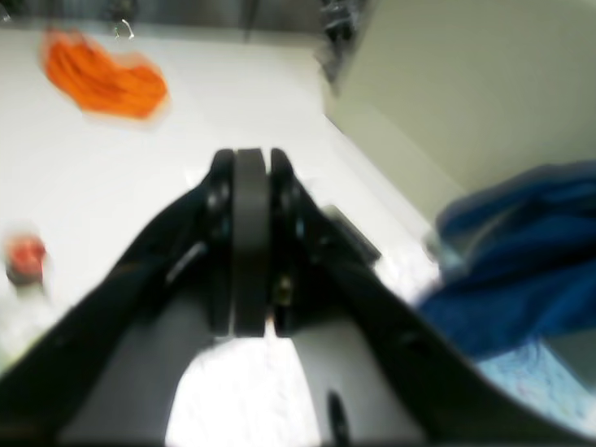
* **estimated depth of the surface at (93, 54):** 91 cm
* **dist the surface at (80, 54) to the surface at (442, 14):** 72 cm
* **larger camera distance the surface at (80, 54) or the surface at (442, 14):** The surface at (80, 54)
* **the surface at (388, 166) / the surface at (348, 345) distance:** 86 cm
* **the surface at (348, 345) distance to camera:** 7 cm
